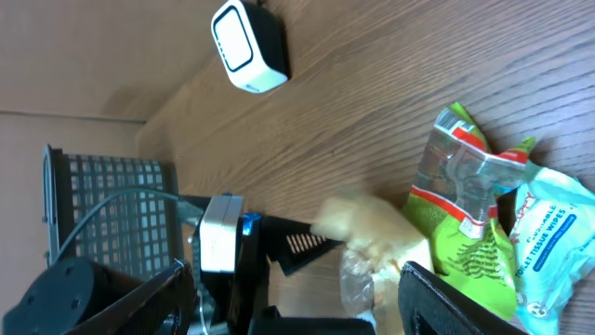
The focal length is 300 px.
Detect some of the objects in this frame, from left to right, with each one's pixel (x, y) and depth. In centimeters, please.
1. gray plastic basket: [138, 234], 73.2 cm
2. green snack bag: [456, 186], 25.7 cm
3. light blue plastic packet: [552, 235], 21.9 cm

